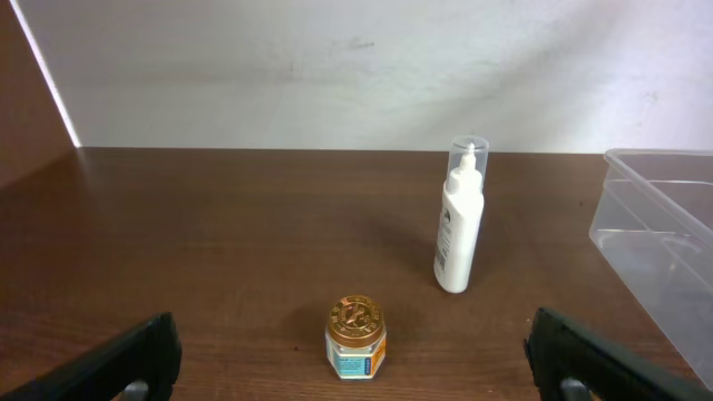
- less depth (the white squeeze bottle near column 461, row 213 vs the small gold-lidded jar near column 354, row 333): The small gold-lidded jar.
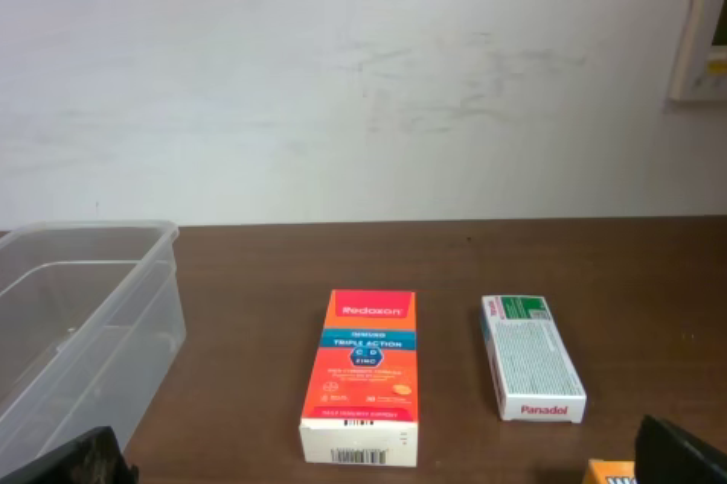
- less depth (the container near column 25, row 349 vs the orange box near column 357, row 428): The orange box.
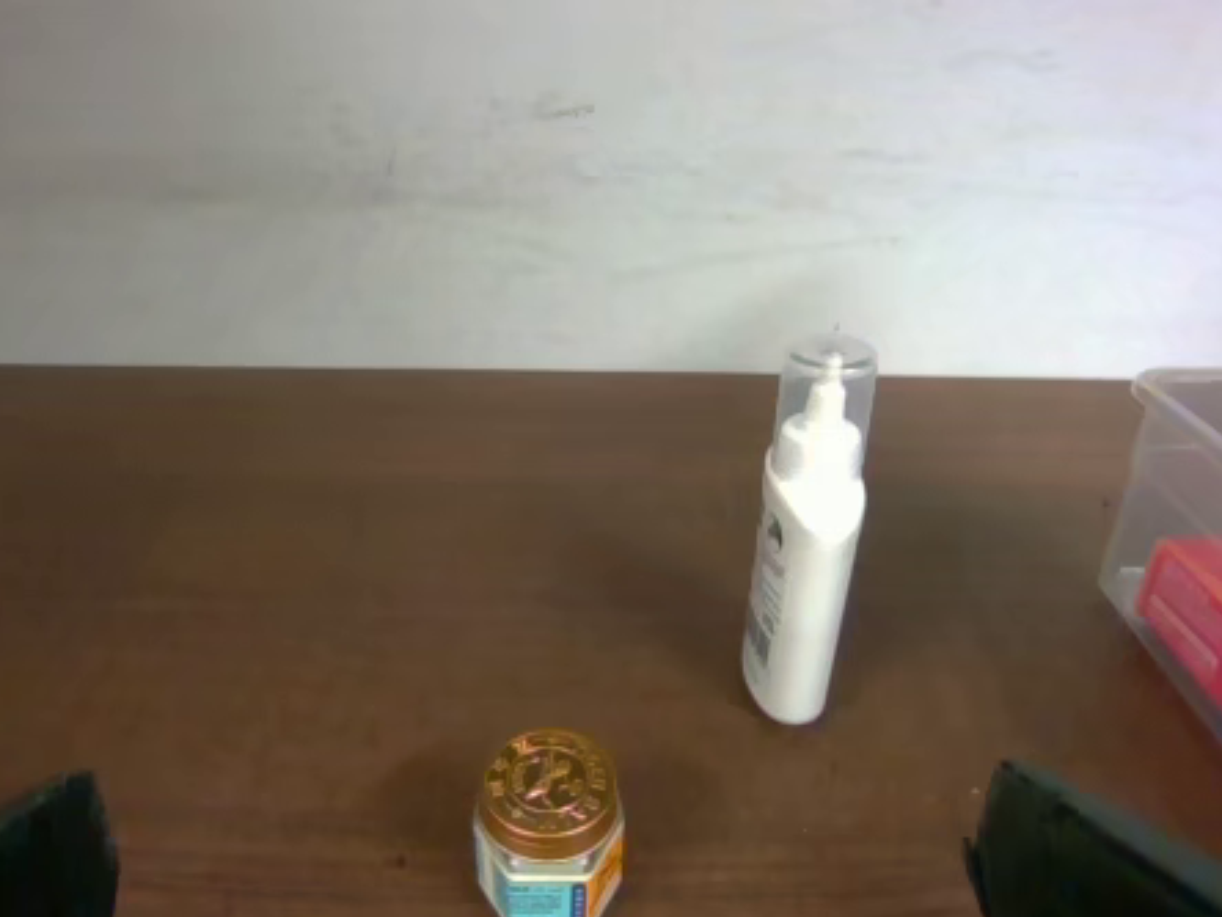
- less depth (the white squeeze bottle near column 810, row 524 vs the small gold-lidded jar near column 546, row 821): The small gold-lidded jar.
